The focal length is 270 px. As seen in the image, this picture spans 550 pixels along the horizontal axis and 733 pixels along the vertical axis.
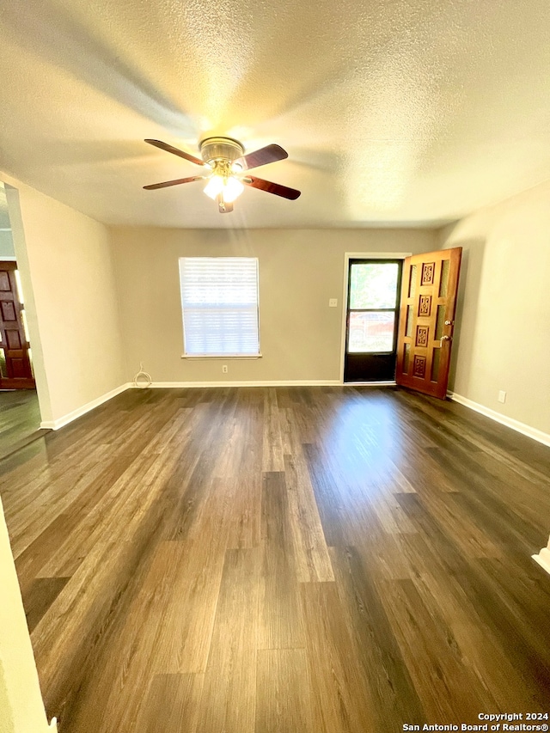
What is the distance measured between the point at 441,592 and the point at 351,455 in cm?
124

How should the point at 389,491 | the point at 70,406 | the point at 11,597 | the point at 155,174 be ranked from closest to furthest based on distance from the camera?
1. the point at 11,597
2. the point at 389,491
3. the point at 155,174
4. the point at 70,406

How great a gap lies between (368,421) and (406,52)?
2.90 meters

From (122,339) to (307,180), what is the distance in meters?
3.61

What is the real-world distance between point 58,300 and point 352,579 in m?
3.85

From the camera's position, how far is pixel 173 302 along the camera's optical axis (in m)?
4.34

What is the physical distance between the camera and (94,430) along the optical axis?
9.83ft

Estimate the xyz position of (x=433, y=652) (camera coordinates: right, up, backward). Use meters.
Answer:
(0.61, -1.09, -1.04)

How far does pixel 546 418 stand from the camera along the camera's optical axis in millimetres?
2684

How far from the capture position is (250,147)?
6.77 ft

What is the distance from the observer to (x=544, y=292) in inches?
107

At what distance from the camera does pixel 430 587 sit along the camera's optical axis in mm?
1288

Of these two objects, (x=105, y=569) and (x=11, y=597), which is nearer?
(x=11, y=597)

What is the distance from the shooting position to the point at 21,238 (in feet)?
8.86

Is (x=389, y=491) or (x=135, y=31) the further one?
(x=389, y=491)

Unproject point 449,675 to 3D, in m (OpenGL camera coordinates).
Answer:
(0.62, -1.10, -0.97)

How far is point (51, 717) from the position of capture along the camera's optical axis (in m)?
0.87

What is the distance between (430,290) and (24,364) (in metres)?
6.44

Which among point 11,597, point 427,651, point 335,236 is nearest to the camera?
point 11,597

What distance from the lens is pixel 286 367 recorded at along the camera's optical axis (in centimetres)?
458

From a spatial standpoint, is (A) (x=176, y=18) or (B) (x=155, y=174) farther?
(B) (x=155, y=174)

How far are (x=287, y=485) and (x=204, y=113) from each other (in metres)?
2.53

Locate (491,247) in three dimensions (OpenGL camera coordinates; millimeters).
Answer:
(2631, 1448, -3297)
